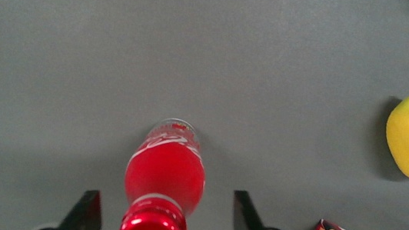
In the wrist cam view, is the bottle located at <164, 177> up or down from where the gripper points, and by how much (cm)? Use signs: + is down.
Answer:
-0.9
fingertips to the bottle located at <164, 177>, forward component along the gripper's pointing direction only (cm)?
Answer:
1.0
